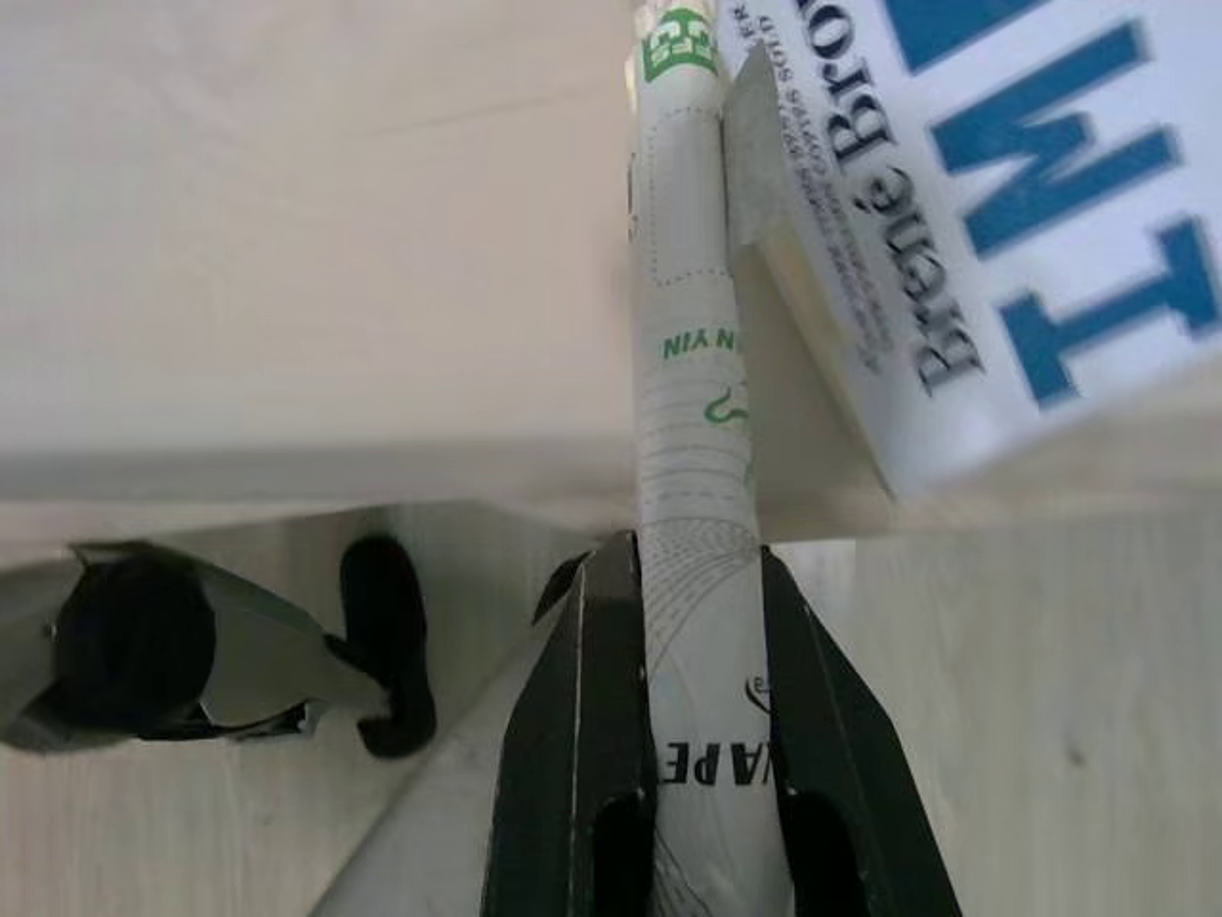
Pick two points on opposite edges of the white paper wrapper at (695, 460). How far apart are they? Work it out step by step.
True span ~ 1.2 cm
Endpoints: (638, 463), (751, 458)
Apparent span = sqrt((751 - 638)**2 + (463 - 458)**2) = 113 px
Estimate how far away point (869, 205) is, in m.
0.191
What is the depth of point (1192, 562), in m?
0.608
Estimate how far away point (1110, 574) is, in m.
0.618
